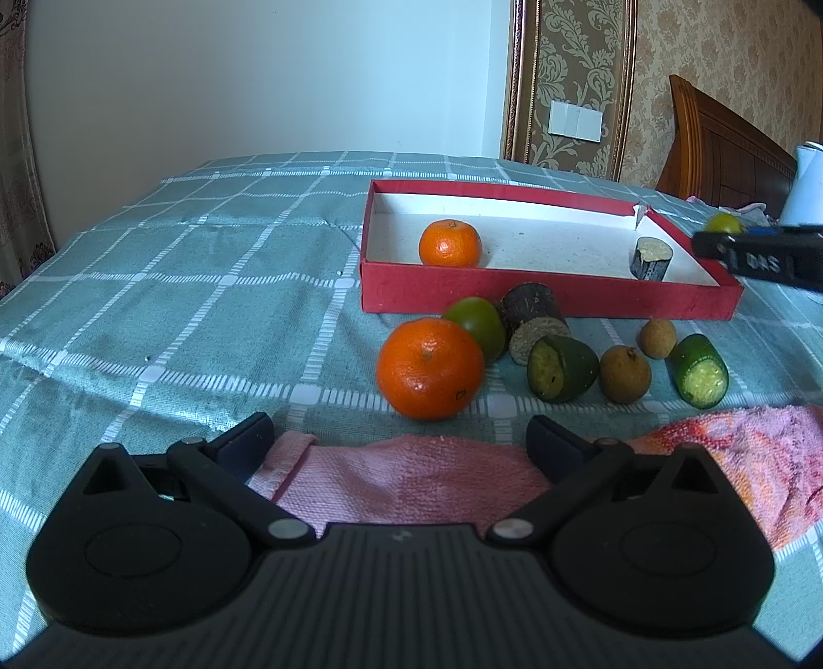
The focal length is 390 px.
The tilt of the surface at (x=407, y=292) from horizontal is 86°.
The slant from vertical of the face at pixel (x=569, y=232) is 87°.
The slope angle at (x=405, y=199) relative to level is 72°.
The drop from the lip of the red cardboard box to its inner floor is 3 centimeters.
